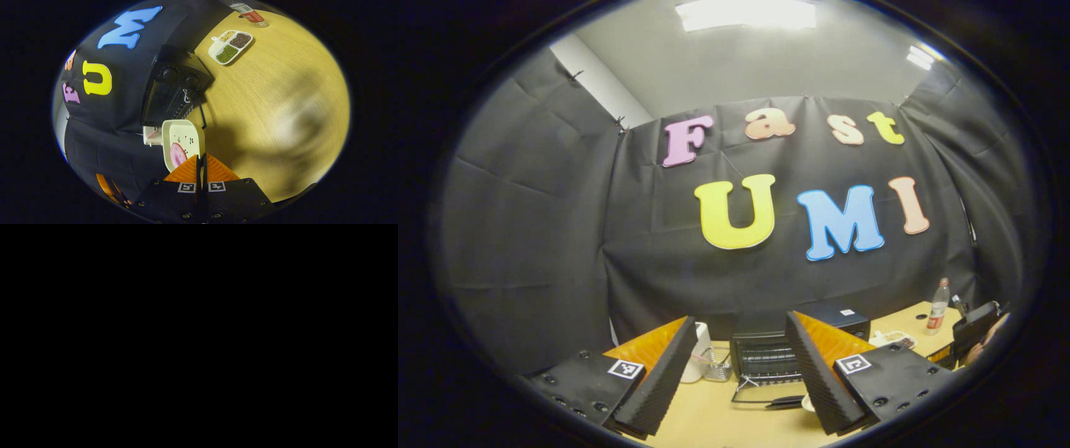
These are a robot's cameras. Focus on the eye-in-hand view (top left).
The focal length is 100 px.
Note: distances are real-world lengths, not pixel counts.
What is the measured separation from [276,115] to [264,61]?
137 mm

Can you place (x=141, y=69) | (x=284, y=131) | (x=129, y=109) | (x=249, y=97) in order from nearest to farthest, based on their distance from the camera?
(x=284, y=131) < (x=249, y=97) < (x=141, y=69) < (x=129, y=109)

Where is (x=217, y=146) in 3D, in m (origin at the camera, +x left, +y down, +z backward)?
(-0.047, 0.097, -0.257)

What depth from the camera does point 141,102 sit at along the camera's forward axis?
0.980 ft

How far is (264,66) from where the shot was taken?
15.8 centimetres

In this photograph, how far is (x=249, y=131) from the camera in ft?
0.61

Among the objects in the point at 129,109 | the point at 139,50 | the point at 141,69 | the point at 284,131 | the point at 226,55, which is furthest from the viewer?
the point at 129,109

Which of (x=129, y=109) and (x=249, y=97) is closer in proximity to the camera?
(x=249, y=97)

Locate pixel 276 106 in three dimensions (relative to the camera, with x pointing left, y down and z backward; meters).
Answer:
(-0.140, -0.017, -0.141)

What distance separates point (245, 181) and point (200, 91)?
12.23 inches

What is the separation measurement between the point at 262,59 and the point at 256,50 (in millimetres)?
36

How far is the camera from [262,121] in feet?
0.54

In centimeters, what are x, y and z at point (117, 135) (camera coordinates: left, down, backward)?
(83.6, 24.7, -71.6)

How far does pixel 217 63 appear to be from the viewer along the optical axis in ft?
0.95

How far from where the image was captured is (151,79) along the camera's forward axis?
0.23 meters

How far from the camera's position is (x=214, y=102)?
29.0 cm

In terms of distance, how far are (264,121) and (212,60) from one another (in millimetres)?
293

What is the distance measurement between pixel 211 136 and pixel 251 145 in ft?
0.41

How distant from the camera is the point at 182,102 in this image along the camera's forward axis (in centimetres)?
32.6

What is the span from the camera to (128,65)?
37.3 cm

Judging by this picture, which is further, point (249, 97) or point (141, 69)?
point (141, 69)

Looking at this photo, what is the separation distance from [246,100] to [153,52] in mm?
486

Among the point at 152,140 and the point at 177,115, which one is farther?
the point at 152,140
